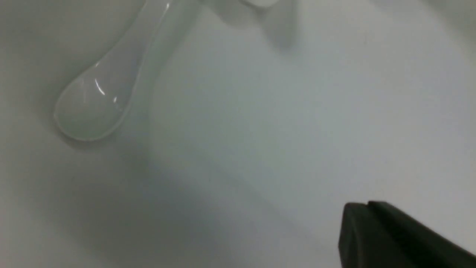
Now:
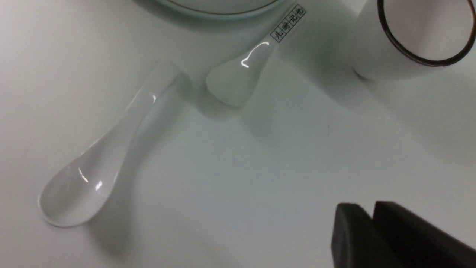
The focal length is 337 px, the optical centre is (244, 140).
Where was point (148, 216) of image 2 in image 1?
[169, 132]
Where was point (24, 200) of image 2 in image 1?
[40, 114]
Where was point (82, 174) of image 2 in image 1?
[99, 86]
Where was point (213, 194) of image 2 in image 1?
[235, 110]
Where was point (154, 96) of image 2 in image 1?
[167, 4]
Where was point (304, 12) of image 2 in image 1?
out of view
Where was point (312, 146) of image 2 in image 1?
[343, 57]
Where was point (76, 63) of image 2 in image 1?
out of view
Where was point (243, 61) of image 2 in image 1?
out of view
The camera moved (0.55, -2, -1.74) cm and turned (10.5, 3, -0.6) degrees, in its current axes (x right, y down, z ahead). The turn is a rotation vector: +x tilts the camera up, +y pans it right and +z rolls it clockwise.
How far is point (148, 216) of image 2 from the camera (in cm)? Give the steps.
In image 1: (169, 132)
Lens distortion: small
Without the rotation = (169, 132) rotated by (-10.5, -3, 0.6) degrees = (149, 194)
Shift in y = 194 − 216 = -22 px
Pixels from centre = 194 − 140 = 54 px
Depth = (focal length × move down − pixels from centre × move ahead) / shift = (337 × (-2) − 54 × (-1.74)) / (-22) = (-674 − (-93.96)) / (-22) = -580.04 / (-22) = 26.4 cm
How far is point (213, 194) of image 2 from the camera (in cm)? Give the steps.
In image 1: (235, 110)
Lens distortion: small
Without the rotation = (235, 110) rotated by (-10.5, -3, 0.6) degrees = (217, 172)
Shift in y = 172 − 194 = -22 px
Pixels from centre = 172 − 140 = 32 px
Depth = (focal length × move down − pixels from centre × move ahead) / shift = (337 × (-2) − 32 × (-1.74)) / (-22) = (-674 − (-55.68)) / (-22) = -618.32 / (-22) = 28.1 cm
